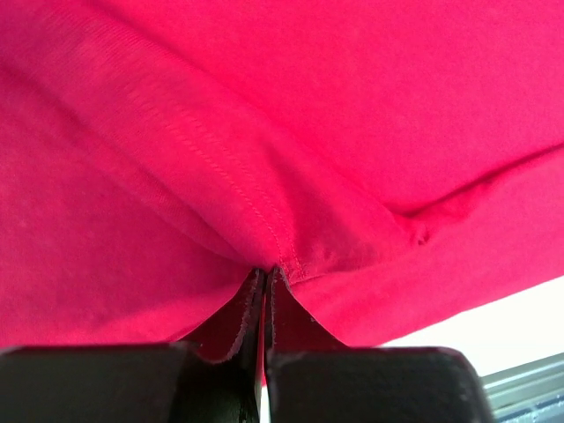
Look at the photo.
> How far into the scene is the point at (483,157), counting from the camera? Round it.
approx. 16 centimetres
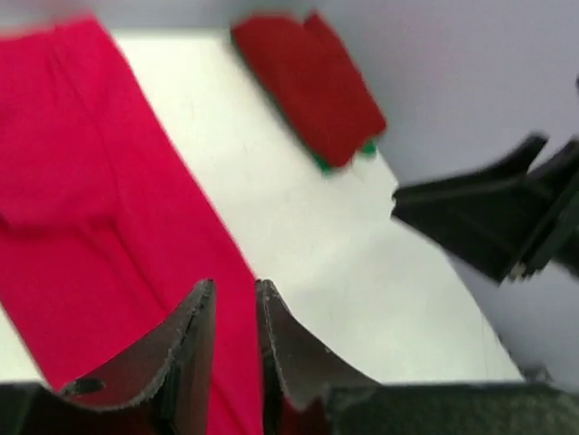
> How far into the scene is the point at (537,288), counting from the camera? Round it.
approx. 76 centimetres
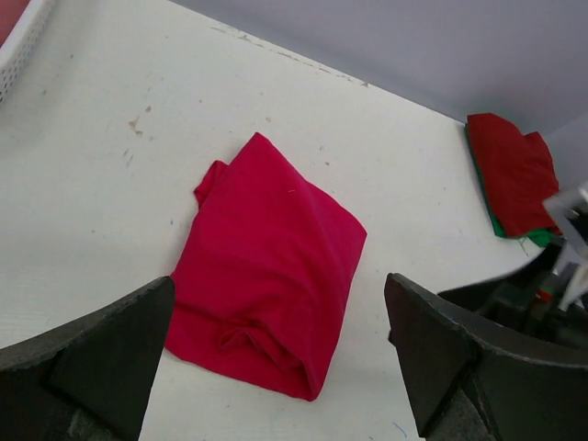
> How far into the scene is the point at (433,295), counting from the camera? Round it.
approx. 12 centimetres
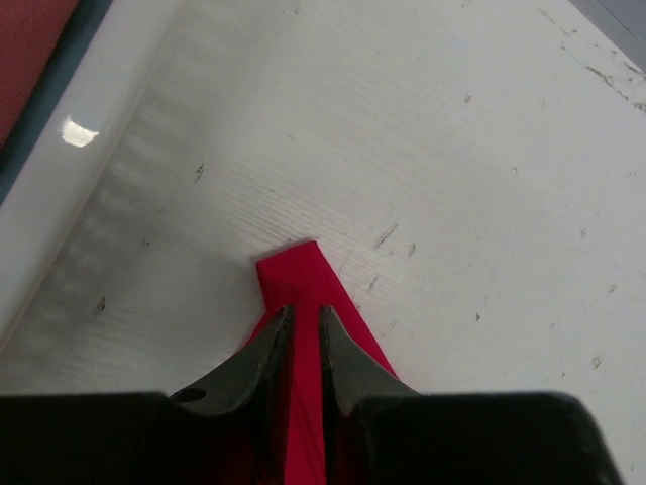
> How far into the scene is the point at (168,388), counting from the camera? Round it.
approx. 16 centimetres
